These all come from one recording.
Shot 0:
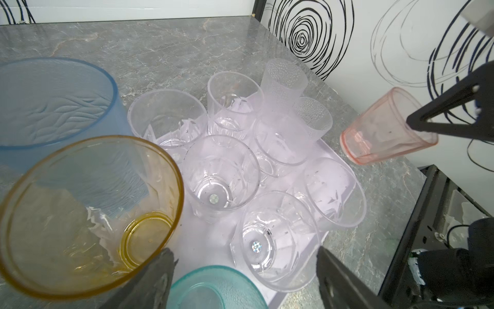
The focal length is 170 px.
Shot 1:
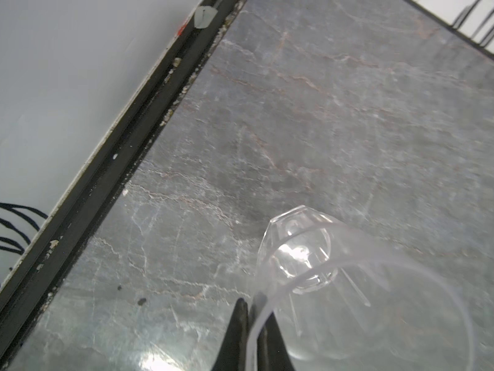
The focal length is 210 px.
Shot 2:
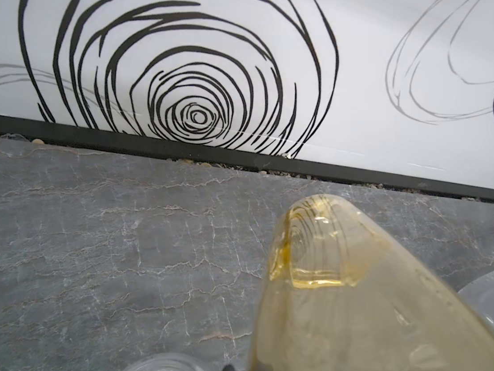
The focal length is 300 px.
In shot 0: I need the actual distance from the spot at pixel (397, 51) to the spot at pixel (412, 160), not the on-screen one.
Somewhere around 278 millimetres.
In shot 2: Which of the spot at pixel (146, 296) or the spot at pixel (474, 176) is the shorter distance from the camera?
The spot at pixel (146, 296), it seems.
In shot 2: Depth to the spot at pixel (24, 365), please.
About 217 millimetres.
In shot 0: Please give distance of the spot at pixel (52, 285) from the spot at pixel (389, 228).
approx 433 millimetres
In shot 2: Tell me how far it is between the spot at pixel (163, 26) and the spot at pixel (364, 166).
I get 329 millimetres.
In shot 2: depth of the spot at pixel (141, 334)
Roughly 250 millimetres from the viewpoint.
